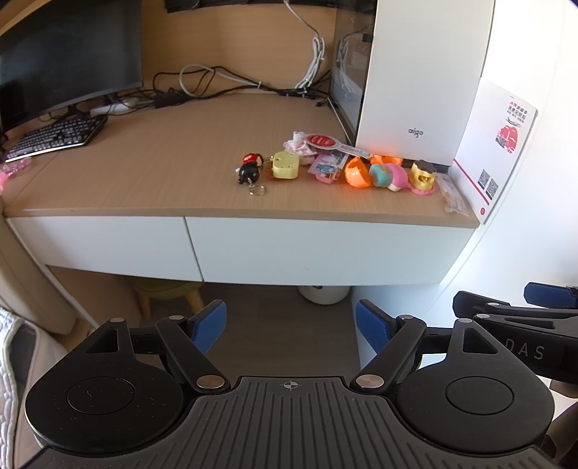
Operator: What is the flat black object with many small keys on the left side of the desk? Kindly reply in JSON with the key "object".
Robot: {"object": "keyboard"}
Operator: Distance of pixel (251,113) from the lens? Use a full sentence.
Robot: Seen from the camera, pixel (251,113) lies at a depth of 61.6 cm.
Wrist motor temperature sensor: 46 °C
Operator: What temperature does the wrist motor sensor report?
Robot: 46 °C
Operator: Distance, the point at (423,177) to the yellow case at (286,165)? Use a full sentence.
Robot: The yellow case at (286,165) lies at a distance from the point at (423,177) of about 22.1 cm.
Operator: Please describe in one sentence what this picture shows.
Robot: A two-fingered gripper with blue tips faces a wooden-topped desk that holds a group of small colourful items, along with electronic equipment and cables.
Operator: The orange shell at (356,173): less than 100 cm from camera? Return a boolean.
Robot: true
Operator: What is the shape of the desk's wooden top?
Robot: Roughly rectangular
